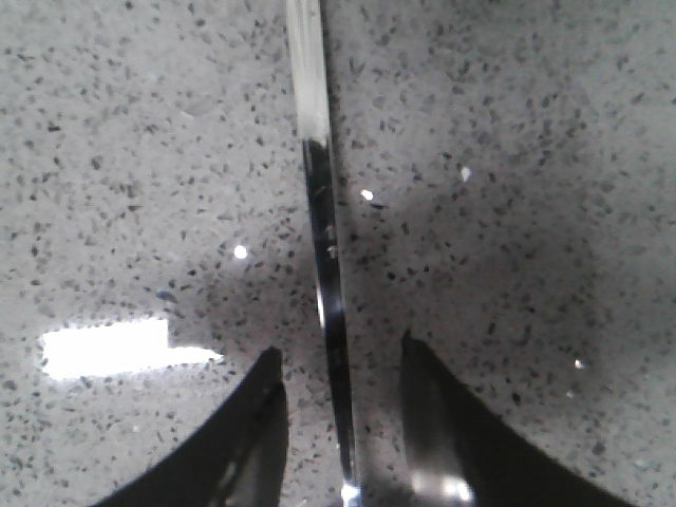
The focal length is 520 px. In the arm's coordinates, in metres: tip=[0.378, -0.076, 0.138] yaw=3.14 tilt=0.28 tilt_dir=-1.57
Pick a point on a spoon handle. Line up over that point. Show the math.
Spoon handle: at (323, 248)
Going straight down, the gripper lands at: (347, 350)
Gap right in the picture ~ -0.006 m
Gap up in the picture ~ 0.028 m
Picture right, in the arm's axes = (cos(yaw), sin(yaw)) = (cos(3.14), sin(3.14)) = (-1.000, 0.002)
Picture up, in the arm's axes = (-sin(yaw), cos(yaw)) = (-0.002, -1.000)
Move = gap right * picture right + gap up * picture up = -0.006 * (-1.000, 0.002) + 0.028 * (-0.002, -1.000) = (0.006, -0.028) m
Goal = tip + move = (0.378, -0.076) + (0.006, -0.028) = (0.384, -0.104) m
Length of the move = sqrt(0.006**2 + (-0.028)**2) = 0.029 m
Lined up to begin with (within 0.02 m)? 0.029 >= 0.02, so no
